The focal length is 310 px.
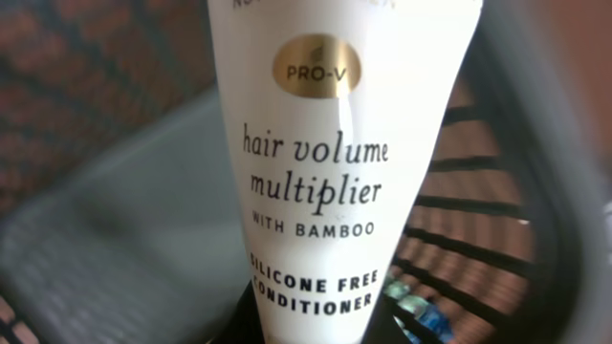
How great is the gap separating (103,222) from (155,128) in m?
0.112

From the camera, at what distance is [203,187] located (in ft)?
1.131

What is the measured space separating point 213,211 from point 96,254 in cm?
12.6

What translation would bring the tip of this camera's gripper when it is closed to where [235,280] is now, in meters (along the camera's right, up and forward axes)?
(-0.082, -0.091, 0.265)

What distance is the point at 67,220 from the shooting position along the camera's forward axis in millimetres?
316

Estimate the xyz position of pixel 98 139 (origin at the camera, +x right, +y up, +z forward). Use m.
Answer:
(-0.217, 0.034, 0.321)

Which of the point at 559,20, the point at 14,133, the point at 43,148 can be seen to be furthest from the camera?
the point at 559,20

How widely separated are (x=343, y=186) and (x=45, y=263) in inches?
15.08

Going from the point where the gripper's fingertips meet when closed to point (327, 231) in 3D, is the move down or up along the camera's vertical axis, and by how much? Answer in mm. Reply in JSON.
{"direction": "up", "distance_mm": 23}

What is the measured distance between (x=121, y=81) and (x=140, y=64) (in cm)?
2.6

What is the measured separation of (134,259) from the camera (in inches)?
12.98

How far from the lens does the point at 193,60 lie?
0.340m

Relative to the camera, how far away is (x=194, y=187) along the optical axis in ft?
1.125

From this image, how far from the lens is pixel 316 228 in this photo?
0.058 m

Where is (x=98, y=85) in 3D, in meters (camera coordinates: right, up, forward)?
(-0.214, 0.090, 0.316)

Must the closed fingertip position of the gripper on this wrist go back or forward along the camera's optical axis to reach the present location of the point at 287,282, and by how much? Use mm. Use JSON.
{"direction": "back", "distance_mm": 36}

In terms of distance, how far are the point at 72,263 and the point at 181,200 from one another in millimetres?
124

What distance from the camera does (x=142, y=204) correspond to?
1.089ft

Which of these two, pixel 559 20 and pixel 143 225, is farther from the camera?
pixel 559 20

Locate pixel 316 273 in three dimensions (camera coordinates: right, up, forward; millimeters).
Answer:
(2, -19, 58)

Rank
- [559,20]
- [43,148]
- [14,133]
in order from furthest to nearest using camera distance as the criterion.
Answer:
[559,20], [43,148], [14,133]

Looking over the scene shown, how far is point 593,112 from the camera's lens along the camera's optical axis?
460 millimetres

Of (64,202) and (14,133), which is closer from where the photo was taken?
(14,133)

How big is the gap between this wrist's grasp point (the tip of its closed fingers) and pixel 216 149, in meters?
0.278

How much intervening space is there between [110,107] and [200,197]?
0.131m

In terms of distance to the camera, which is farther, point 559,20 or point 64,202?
point 559,20

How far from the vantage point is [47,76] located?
0.276 m
